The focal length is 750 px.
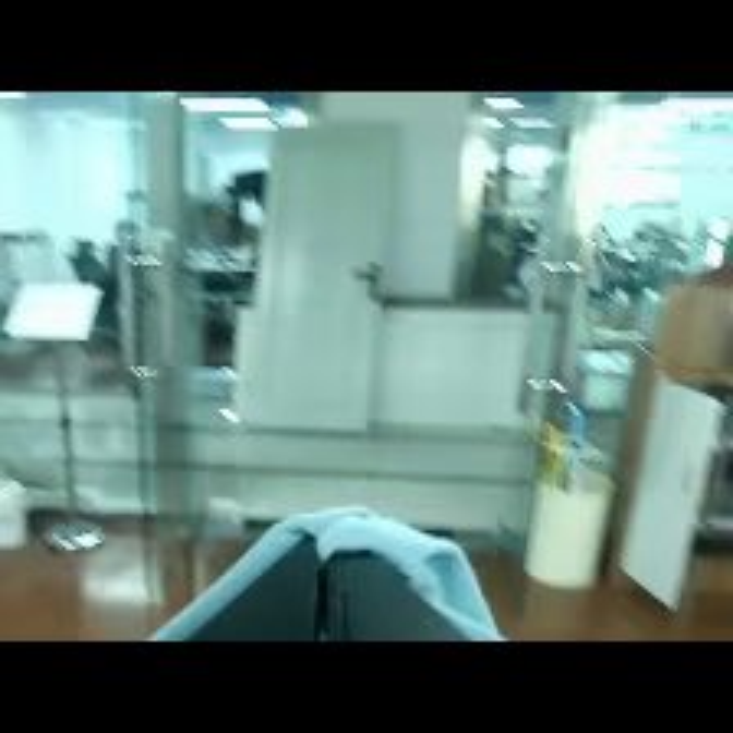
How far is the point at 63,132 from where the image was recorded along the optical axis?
1.58 meters

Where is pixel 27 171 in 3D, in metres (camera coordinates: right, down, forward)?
(-0.623, -0.506, 1.613)

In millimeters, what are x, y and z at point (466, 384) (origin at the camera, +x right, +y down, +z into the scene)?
(296, -46, 1501)

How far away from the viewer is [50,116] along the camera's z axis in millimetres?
1576

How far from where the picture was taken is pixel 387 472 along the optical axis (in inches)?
61.67

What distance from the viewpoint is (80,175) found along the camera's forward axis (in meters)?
1.60

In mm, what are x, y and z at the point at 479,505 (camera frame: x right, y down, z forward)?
(334, 204, 1554)

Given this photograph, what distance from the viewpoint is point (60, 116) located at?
157.3cm

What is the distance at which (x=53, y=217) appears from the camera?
1.63 m

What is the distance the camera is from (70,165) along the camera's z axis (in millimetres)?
1597

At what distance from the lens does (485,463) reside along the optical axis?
5.034ft

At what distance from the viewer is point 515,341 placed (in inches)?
57.64
